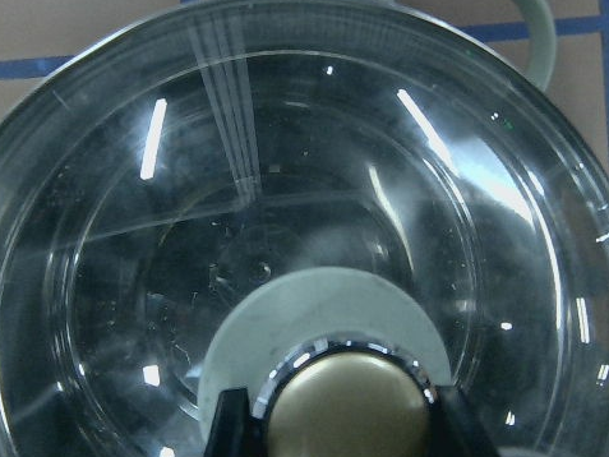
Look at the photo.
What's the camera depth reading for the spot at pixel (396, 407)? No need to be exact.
About 14cm

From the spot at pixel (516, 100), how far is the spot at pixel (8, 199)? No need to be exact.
About 16cm

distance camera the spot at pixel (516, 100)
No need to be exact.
About 19cm

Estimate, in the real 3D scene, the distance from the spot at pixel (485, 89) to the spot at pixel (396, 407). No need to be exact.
About 11cm

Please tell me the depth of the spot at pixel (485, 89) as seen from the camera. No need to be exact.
About 19cm

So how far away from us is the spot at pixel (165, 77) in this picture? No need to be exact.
About 19cm

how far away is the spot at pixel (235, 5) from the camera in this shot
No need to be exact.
About 18cm

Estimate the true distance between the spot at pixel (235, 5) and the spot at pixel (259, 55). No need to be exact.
About 2cm

